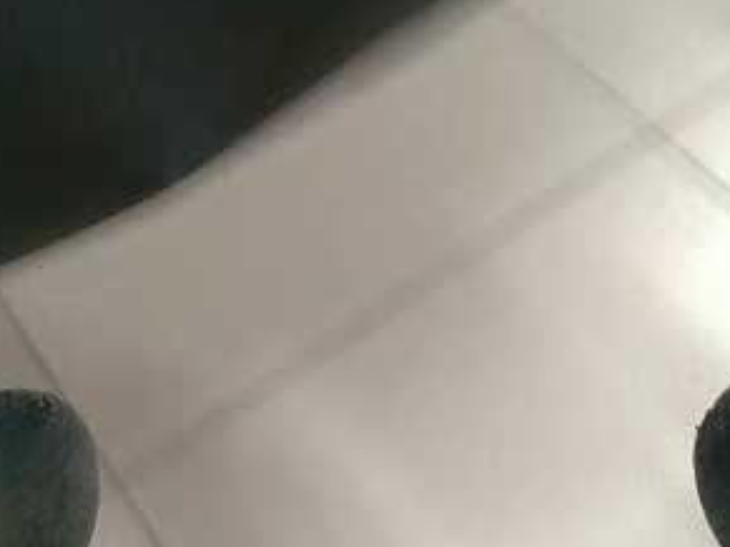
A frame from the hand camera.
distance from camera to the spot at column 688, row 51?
36.0 inches
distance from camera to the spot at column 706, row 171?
33.7 inches
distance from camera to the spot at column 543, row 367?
31.4 inches
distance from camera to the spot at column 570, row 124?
35.1 inches
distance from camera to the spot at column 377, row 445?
30.6 inches
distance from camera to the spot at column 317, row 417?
31.1 inches
